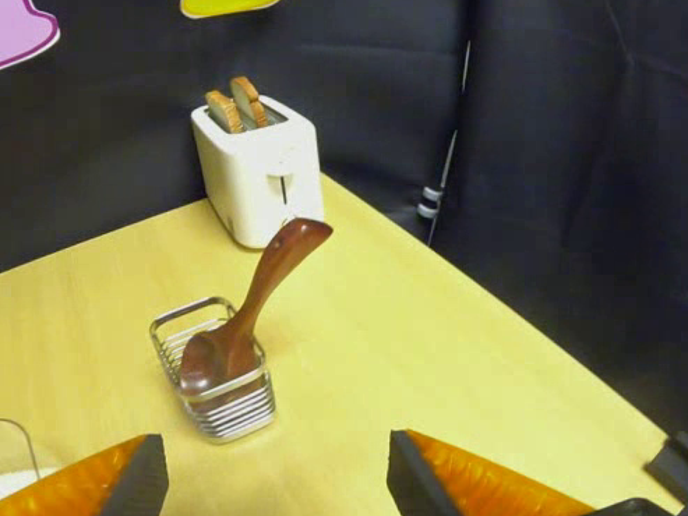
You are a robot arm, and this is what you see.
Check: the table at (x=34, y=339) nearer than 30 centimeters to camera?
(a) No
(b) Yes
=> a
please estimate depth for the spot at pixel (x=454, y=470)
(a) 11.6 centimeters
(b) 46.1 centimeters
(c) 23.1 centimeters
(d) 91.8 centimeters
=> a
please estimate depth for the white toaster at (x=257, y=169)
(a) 34.4 centimeters
(b) 51.2 centimeters
=> b
So how far is the spot at pixel (x=274, y=417) from the white toaster at (x=257, y=169)?
(a) 31.6 centimeters
(b) 63.9 centimeters
=> a
Guess how far the spot at pixel (x=148, y=257) is from the lens.
(a) 39.0 centimeters
(b) 26.1 centimeters
(c) 87.2 centimeters
(d) 58.3 centimeters
=> d
